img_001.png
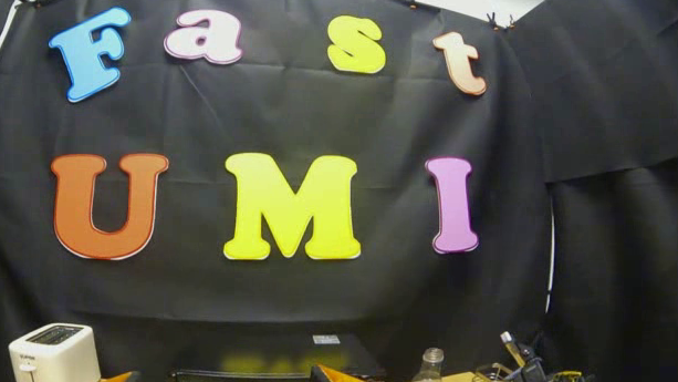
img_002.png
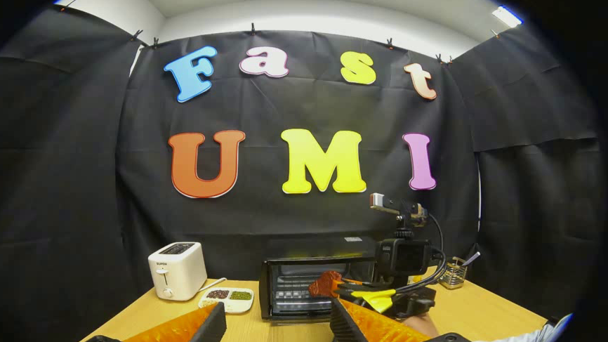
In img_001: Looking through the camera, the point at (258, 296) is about 781 millimetres away.
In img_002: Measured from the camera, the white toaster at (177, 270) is 476 millimetres away.
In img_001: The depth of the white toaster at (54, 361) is 390 millimetres.
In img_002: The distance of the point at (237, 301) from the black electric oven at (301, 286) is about 190 millimetres.
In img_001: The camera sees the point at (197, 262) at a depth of 757 millimetres.
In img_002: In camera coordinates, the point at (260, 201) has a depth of 822 millimetres.
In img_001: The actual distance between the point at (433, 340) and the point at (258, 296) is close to 522 millimetres.
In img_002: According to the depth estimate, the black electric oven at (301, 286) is 554 millimetres from the camera.
